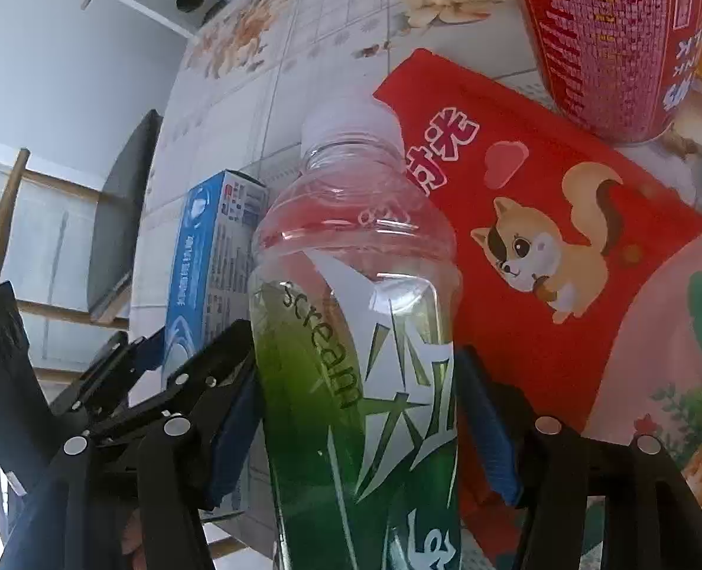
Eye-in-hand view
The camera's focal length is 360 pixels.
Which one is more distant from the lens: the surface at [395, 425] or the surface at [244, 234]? The surface at [244, 234]
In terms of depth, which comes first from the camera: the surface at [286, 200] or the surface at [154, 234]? The surface at [286, 200]
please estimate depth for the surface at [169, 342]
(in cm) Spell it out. Nineteen centimetres
